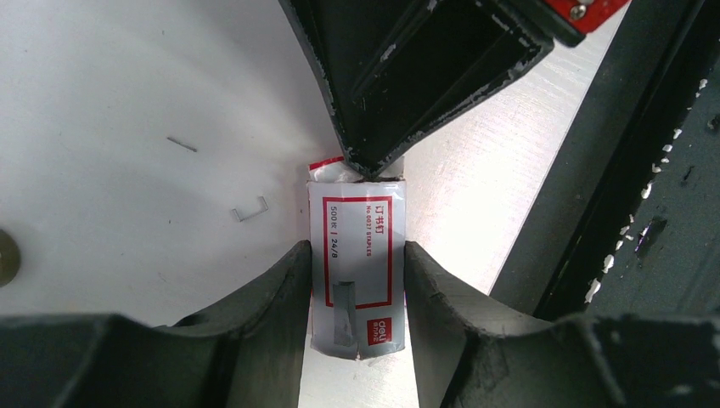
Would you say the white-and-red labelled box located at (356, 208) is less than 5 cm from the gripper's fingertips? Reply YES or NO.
YES
